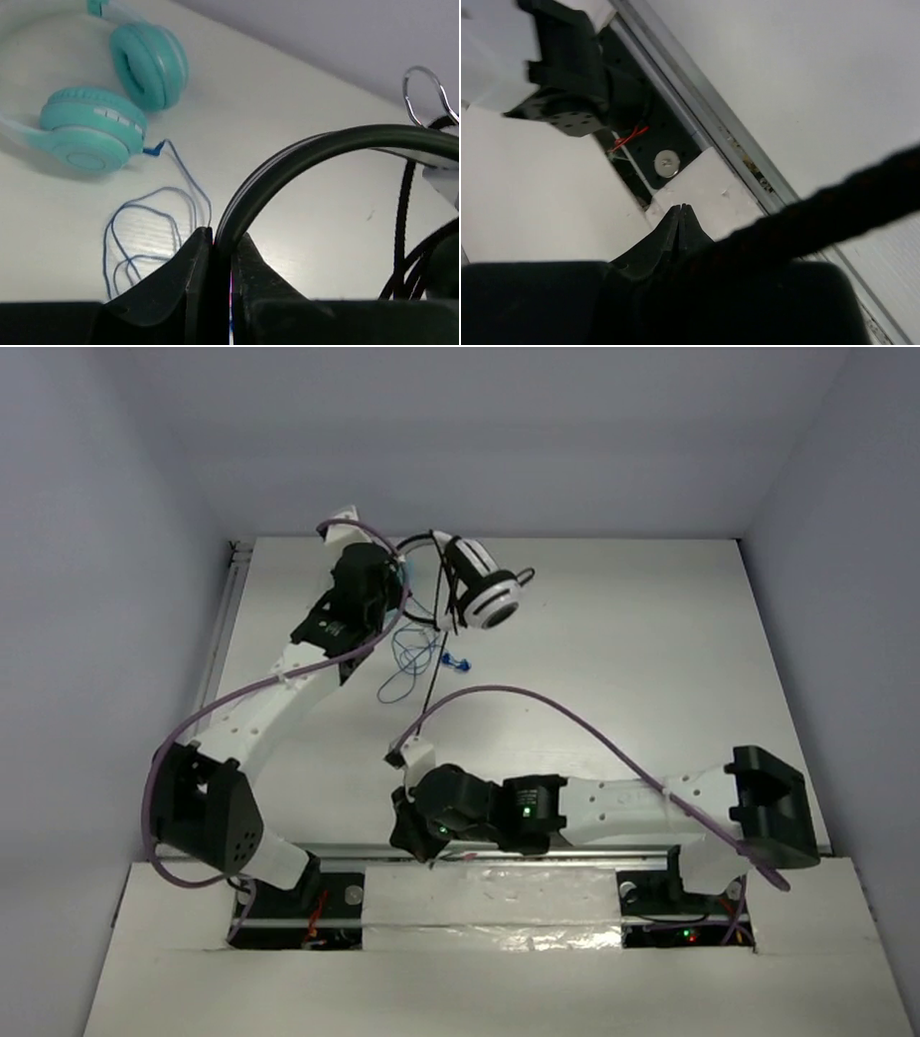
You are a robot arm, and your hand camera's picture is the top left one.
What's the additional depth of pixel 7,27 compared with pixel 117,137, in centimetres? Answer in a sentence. Pixel 7,27 sits deeper in the scene than pixel 117,137, by 5.7 cm.
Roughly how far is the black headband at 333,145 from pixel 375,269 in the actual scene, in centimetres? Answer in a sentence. In the real scene, the black headband at 333,145 and pixel 375,269 are separated by 40.5 cm, point to point.
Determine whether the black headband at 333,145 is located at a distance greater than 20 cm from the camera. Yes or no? No.
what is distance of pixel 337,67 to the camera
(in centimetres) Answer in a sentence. As far as I can tell, pixel 337,67 is 54.6 cm from the camera.
